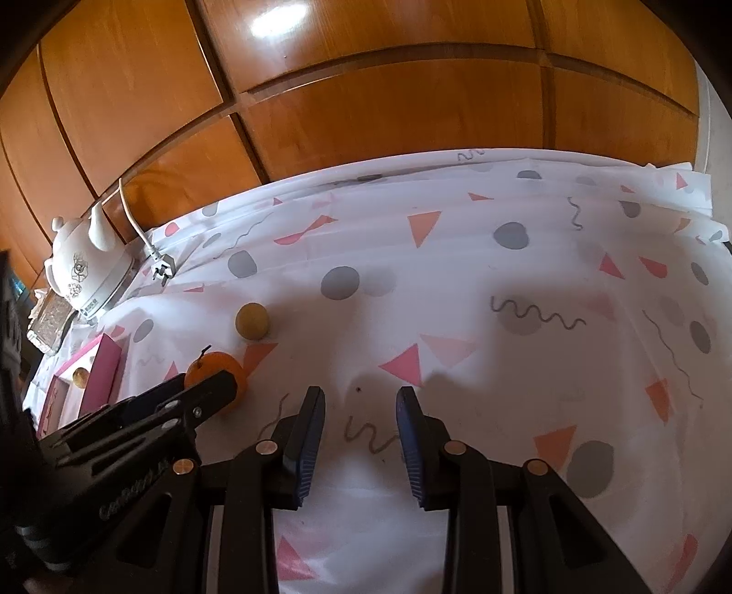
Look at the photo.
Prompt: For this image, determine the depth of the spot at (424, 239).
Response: Roughly 20.4 cm

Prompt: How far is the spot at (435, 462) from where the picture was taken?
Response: Roughly 7.2 cm

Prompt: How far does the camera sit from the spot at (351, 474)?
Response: Roughly 12.0 cm

